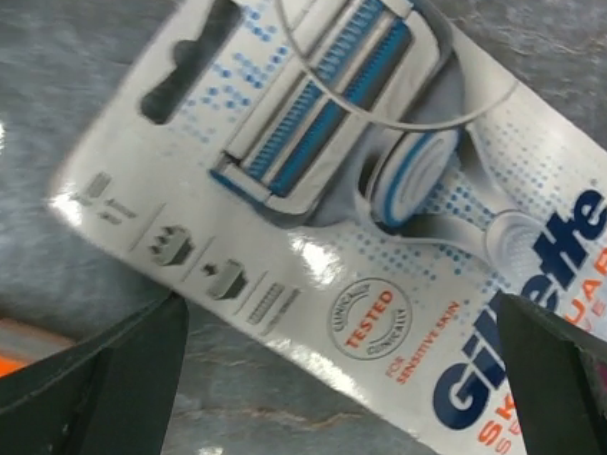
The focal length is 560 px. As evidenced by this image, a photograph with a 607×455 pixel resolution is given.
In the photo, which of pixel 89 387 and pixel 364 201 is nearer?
pixel 89 387

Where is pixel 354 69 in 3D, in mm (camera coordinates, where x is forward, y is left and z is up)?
(147, -14, 42)

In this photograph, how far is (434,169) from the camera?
6.01 inches

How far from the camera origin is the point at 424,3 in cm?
15.1

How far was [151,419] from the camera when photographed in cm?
12.6

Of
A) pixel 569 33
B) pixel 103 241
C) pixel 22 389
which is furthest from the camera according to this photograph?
pixel 569 33

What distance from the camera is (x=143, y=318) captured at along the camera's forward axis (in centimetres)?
12.7

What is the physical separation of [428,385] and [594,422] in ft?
0.24

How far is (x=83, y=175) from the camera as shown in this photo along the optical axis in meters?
0.14

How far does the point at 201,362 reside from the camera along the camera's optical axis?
167 mm

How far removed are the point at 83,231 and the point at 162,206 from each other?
0.062 ft

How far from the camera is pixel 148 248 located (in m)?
0.14

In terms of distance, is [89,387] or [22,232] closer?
[89,387]

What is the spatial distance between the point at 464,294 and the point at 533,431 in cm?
4.6

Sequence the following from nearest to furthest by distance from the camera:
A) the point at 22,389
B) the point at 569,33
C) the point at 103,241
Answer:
the point at 22,389
the point at 103,241
the point at 569,33

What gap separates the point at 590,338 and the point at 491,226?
0.06 m

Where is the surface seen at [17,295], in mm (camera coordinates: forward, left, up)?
(155, 76, -18)

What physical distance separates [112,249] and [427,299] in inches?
3.29

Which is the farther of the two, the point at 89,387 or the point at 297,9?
the point at 297,9

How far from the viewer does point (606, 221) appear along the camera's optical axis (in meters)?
0.16

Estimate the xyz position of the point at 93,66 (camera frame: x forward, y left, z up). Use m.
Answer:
(0.153, 0.055, 0.043)

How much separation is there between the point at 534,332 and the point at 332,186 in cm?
6.2

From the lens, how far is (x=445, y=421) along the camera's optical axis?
0.16 meters
